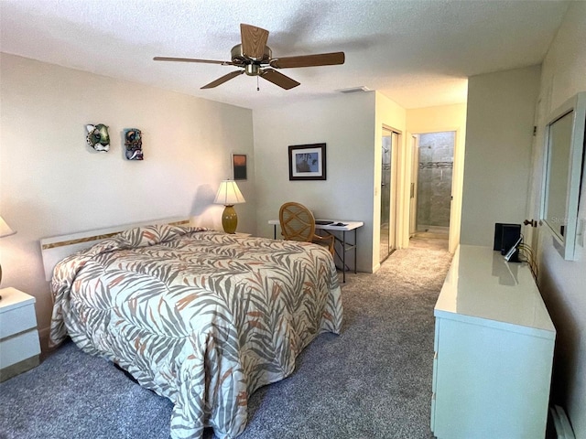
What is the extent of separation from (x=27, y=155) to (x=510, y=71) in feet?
14.3

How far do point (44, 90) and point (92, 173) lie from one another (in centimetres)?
75

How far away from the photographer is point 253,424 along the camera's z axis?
5.82 ft

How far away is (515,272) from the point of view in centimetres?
196

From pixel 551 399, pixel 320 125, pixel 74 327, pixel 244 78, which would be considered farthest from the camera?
pixel 320 125

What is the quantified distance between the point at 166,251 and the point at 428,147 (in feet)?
19.8

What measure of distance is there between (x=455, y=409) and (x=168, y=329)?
1494 mm

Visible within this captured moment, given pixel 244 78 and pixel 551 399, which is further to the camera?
pixel 244 78

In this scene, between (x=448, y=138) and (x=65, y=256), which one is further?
(x=448, y=138)

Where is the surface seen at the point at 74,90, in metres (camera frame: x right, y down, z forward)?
(-1.93, -1.15, 2.86)

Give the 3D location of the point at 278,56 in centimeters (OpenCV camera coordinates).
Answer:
(-12, -136, 268)

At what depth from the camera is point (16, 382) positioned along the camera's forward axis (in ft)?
7.14

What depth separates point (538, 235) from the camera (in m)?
2.46

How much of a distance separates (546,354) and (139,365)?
2154 millimetres

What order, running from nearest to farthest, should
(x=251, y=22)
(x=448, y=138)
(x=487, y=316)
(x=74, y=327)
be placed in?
(x=487, y=316)
(x=251, y=22)
(x=74, y=327)
(x=448, y=138)

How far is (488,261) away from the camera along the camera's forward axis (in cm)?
218

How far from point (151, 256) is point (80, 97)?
5.31 feet

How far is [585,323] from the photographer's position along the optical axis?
1.27m

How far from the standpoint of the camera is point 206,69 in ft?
9.56

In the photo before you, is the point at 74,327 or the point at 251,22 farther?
the point at 74,327

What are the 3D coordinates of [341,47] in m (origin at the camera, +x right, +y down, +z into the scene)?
(0.37, -1.32, 2.47)

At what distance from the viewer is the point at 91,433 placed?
5.70 ft

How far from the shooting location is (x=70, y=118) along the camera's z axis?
9.30ft
